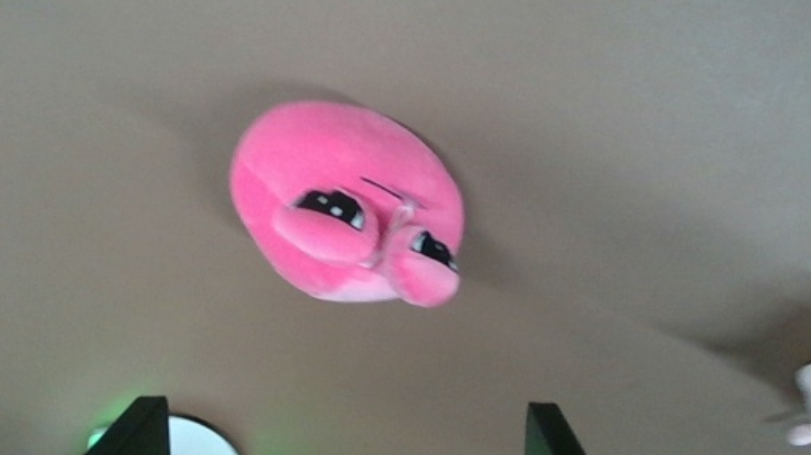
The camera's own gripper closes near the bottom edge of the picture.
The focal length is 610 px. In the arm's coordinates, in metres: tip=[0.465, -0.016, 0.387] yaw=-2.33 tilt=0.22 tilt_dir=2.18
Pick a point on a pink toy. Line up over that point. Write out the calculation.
Pink toy: at (347, 204)
Where the gripper would land: (386, 186)
Offset right in the image ~ -0.023 m
Offset up in the image ~ -0.001 m
Image right, in the arm's axes = (cos(yaw), sin(yaw)) = (cos(-2.33), sin(-2.33)) = (-0.688, -0.725)
Image up, in the arm's axes = (-sin(yaw), cos(yaw)) = (0.725, -0.688)
Move = offset right * image right + offset up * image up = -0.023 * (-0.688, -0.725) + (-0.001) * (0.725, -0.688) = (0.015, 0.017) m
Goal = tip + move = (0.465, -0.016) + (0.015, 0.017) = (0.480, 0.001) m
Length of the move = sqrt(0.015**2 + 0.017**2) = 0.023 m
Lined up to begin with (within 0.02 m)? 0.023 >= 0.02, so no
